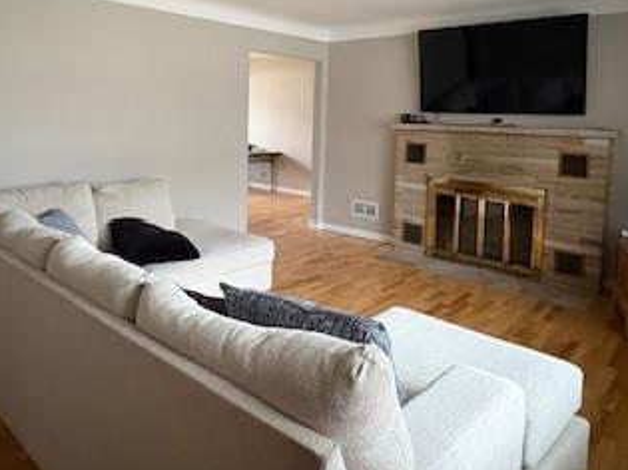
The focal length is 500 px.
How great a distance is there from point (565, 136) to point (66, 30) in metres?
4.07

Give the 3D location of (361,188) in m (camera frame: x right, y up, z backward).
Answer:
(0.50, 0.59, -5.76)

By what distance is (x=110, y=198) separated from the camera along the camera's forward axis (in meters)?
3.41

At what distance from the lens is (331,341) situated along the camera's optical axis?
3.95 ft

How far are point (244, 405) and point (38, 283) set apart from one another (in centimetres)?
111

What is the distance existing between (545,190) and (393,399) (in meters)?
3.86

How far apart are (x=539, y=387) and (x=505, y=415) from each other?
372 mm

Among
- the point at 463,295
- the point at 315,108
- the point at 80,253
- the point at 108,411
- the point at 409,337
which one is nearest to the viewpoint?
the point at 108,411

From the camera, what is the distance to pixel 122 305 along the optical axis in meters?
1.55

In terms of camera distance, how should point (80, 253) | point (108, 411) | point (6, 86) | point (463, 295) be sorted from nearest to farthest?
point (108, 411) < point (80, 253) < point (6, 86) < point (463, 295)

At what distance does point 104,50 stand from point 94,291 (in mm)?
2662

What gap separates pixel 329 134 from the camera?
19.3 feet

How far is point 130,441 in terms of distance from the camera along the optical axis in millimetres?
1475

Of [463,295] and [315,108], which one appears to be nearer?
[463,295]

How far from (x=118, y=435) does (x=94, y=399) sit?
154 millimetres

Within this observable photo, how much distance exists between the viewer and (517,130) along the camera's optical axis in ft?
14.8

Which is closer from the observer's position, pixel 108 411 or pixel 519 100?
pixel 108 411

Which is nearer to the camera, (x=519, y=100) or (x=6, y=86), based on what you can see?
(x=6, y=86)

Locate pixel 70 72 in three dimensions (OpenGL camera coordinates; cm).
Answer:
(-183, 122, -337)

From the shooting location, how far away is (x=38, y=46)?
3.15m

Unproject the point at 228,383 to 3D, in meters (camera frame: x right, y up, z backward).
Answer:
(-0.22, -0.34, -1.25)

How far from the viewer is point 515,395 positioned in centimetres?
171

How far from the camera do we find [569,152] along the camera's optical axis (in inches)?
172
